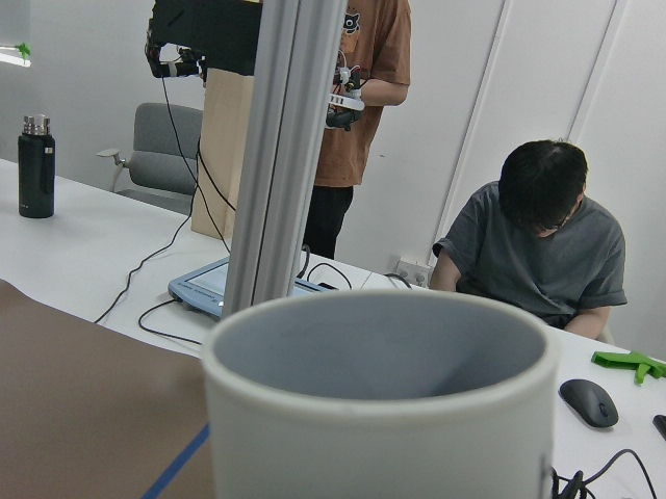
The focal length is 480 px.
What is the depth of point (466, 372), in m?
0.149
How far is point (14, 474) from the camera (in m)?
0.369
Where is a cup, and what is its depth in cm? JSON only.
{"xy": [387, 394], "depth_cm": 15.7}
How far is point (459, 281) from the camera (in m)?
1.486
